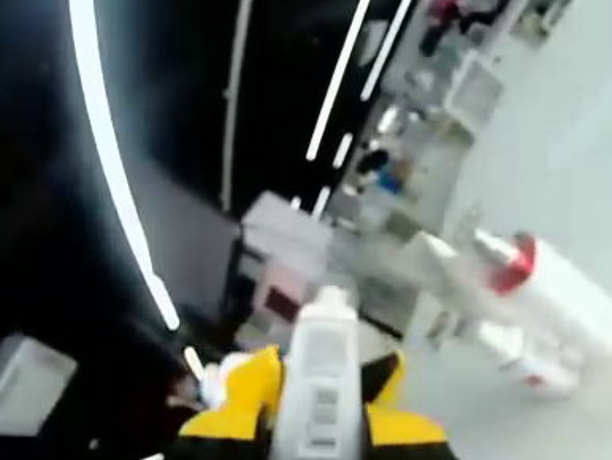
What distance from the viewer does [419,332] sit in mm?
643

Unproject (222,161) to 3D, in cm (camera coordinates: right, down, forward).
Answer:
(-94.4, -79.1, 371.2)

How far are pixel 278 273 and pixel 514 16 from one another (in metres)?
2.287

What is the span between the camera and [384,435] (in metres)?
0.076

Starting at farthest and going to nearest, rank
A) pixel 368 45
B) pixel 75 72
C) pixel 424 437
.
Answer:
pixel 368 45 > pixel 75 72 > pixel 424 437

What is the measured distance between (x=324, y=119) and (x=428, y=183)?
2379mm

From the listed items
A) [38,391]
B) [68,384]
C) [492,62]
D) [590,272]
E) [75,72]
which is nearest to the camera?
[590,272]

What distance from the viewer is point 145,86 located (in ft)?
7.201

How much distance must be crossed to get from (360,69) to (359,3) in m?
0.946

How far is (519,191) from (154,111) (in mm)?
2666

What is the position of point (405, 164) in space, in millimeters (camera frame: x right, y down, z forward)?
(931, -629, 3057)

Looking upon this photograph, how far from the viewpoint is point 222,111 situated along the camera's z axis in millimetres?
3204

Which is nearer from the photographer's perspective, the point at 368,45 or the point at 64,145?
the point at 64,145

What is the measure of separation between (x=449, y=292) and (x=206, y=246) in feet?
2.260

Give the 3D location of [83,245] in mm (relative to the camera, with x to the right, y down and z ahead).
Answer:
(-1791, 92, 2287)

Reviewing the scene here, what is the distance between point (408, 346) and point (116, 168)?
6.767ft

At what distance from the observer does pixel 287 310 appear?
0.986 meters

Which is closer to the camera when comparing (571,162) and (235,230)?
(571,162)

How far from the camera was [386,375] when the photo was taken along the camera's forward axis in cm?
13.8

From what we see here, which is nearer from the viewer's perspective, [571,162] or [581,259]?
[581,259]

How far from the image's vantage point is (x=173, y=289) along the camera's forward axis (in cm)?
120.8

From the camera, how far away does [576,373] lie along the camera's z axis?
0.186 metres

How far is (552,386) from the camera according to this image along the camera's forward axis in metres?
0.184
